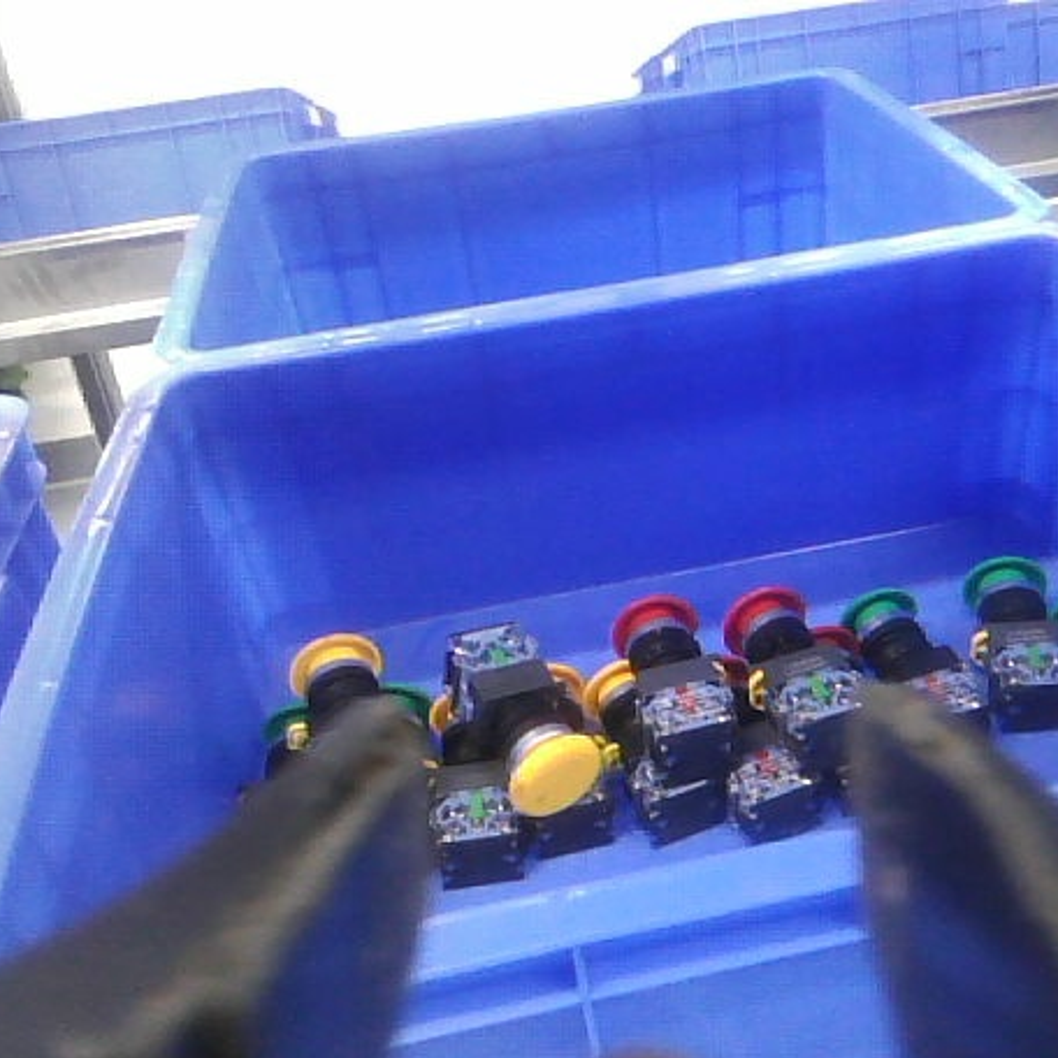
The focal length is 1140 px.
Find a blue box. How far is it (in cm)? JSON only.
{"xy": [602, 198], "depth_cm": 80.8}
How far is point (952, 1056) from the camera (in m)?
0.097
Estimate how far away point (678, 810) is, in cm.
45.2
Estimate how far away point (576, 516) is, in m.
0.564
